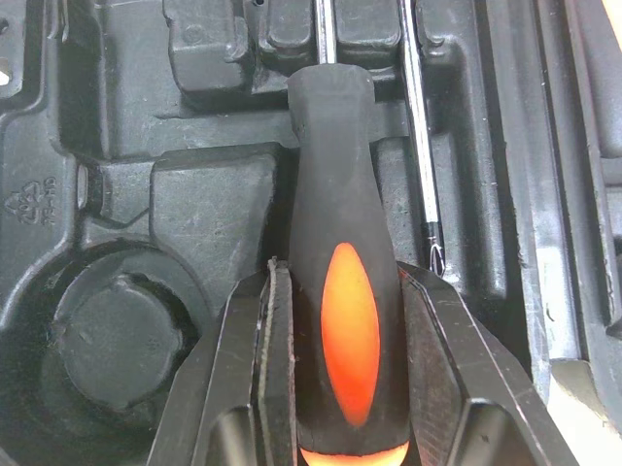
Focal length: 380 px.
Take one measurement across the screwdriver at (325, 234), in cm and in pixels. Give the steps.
Physical size ≈ 2.3 cm
Edge pixels: (289, 236), (387, 231)
Size in the image = √((387 − 289)² + (236 − 231)²) = 98 px
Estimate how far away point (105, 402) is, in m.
0.102
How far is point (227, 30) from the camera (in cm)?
11.2
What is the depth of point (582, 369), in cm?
9.0
